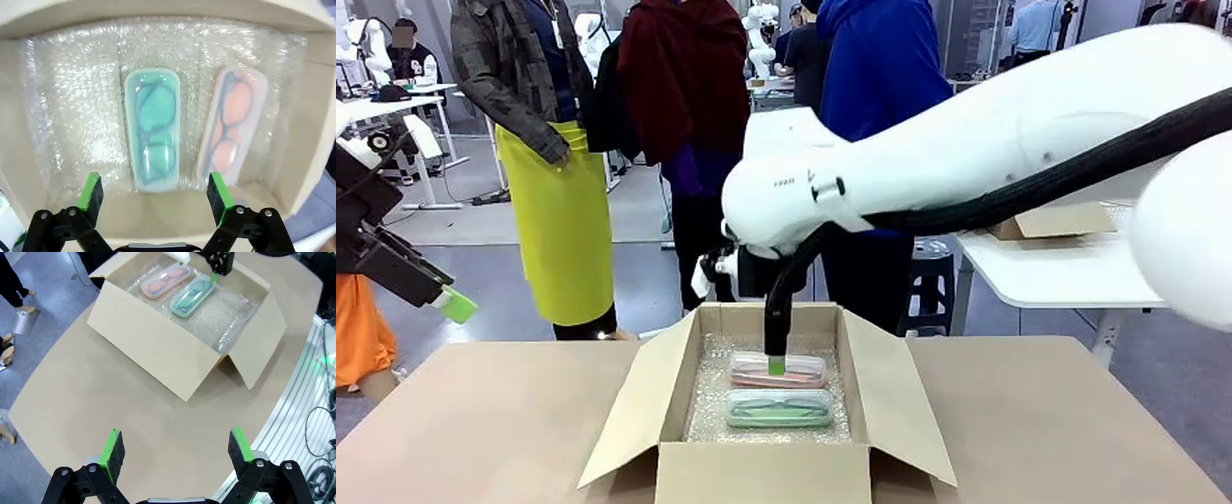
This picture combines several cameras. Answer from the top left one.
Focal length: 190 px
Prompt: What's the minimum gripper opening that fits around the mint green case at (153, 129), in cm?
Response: Something like 6.3 cm.

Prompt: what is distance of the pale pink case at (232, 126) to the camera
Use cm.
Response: Maybe 22.3 cm.

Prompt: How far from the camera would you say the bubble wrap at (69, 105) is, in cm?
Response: 21.8 cm.

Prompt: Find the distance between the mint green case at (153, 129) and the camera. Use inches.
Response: Maybe 8.7 in.

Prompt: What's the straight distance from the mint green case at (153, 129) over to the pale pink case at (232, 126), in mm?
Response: roughly 96 mm

